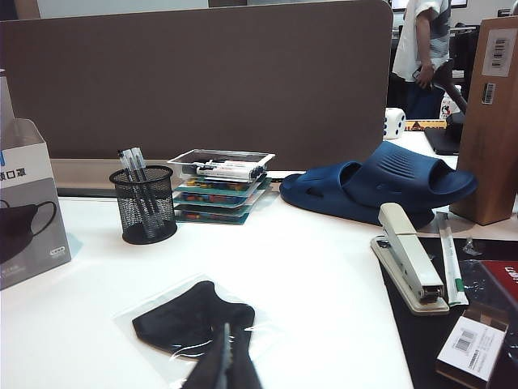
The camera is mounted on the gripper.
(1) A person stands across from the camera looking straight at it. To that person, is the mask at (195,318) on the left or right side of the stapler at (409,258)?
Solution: right
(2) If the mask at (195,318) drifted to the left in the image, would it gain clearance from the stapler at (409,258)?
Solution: yes
